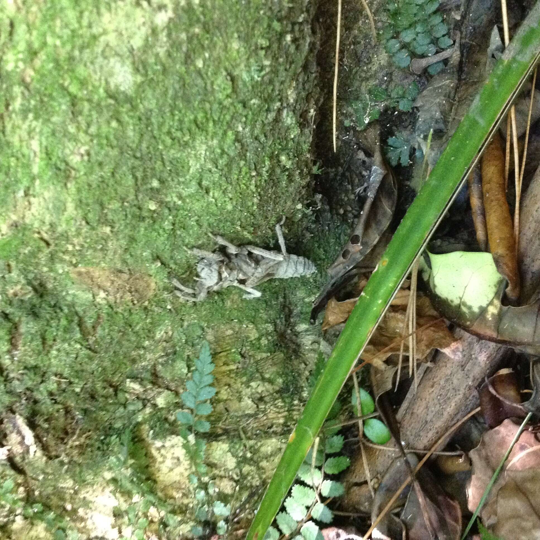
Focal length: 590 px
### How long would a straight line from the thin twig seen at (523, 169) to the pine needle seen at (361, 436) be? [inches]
3.8 inches.

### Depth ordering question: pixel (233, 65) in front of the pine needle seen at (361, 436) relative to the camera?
Yes.

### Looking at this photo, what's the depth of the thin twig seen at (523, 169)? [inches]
6.6 inches.

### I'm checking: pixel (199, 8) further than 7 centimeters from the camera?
Yes.

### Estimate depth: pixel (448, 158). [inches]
5.9 inches.

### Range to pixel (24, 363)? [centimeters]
17.8 centimeters.

